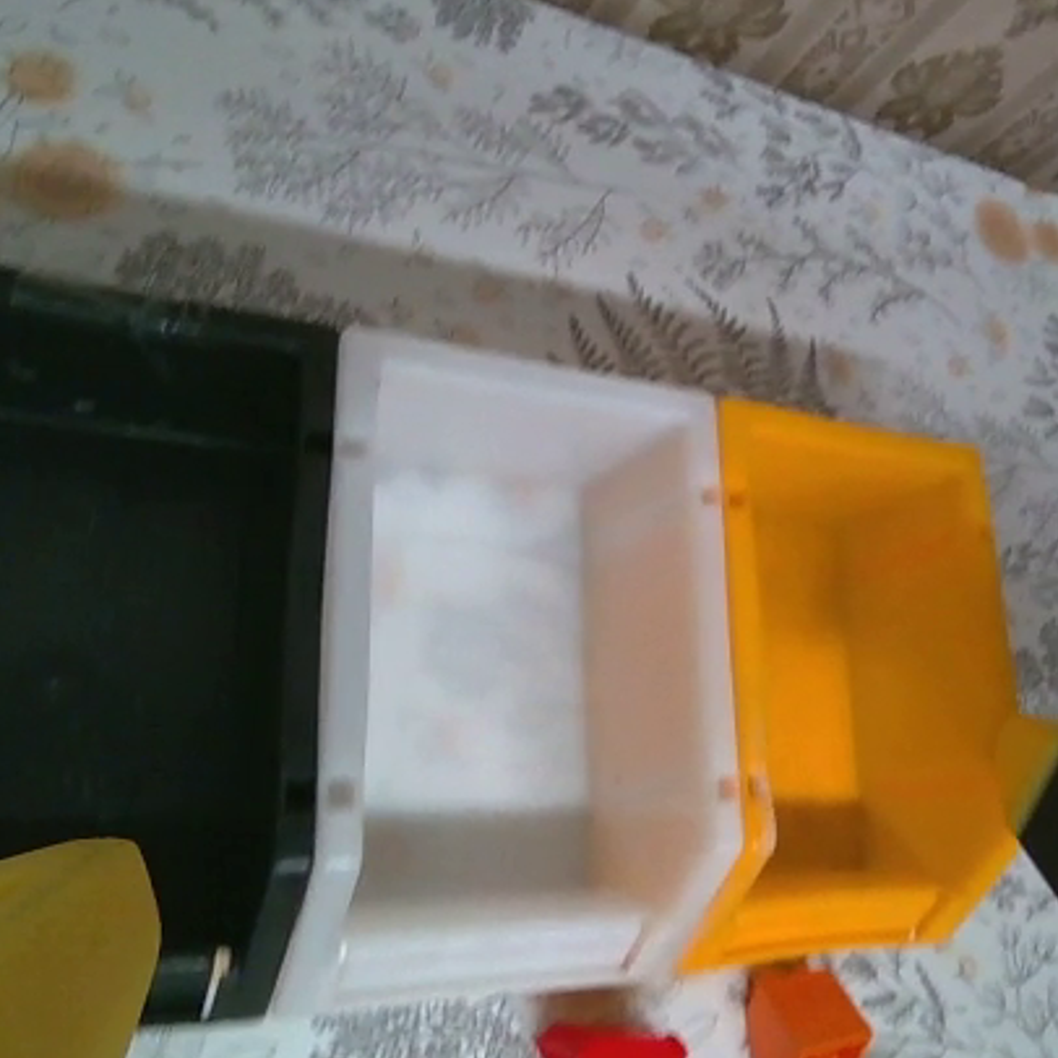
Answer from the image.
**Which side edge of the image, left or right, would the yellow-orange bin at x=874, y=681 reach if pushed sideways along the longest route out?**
Left

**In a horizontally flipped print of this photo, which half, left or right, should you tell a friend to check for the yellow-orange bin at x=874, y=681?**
Left

